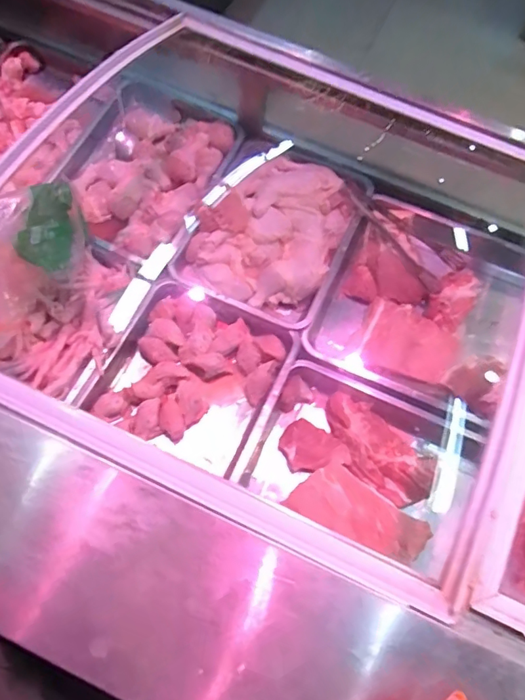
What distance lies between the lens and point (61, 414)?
56.3 cm

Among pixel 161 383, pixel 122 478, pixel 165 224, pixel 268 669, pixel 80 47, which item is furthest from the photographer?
pixel 80 47

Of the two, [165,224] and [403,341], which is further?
[165,224]

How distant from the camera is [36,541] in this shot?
1.640 ft

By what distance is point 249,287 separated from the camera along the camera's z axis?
36.45 inches

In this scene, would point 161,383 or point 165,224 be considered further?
point 165,224

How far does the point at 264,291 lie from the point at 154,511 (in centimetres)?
50.1

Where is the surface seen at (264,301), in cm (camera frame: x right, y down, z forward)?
(0.4, -9.2, 92.8)

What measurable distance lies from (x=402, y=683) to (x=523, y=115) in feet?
7.38

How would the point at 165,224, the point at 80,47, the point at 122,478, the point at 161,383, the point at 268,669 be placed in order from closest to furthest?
the point at 268,669 < the point at 122,478 < the point at 161,383 < the point at 165,224 < the point at 80,47

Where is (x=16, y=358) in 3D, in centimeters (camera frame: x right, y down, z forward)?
(-40.7, 1.5, 81.5)

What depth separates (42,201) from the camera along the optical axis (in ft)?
2.72

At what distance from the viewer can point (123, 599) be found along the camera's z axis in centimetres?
48.8

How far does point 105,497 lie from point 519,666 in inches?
17.74

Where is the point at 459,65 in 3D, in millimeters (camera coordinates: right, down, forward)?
(810, -1170, 2030)

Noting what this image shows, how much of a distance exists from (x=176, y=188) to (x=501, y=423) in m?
0.75

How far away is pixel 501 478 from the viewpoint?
54.2 centimetres

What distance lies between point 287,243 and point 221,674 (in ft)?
2.38

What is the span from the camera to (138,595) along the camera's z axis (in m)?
0.49

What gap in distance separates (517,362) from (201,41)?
780mm

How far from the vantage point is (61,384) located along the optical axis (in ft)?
2.62

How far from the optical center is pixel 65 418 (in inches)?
22.10

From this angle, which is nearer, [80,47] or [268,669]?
[268,669]
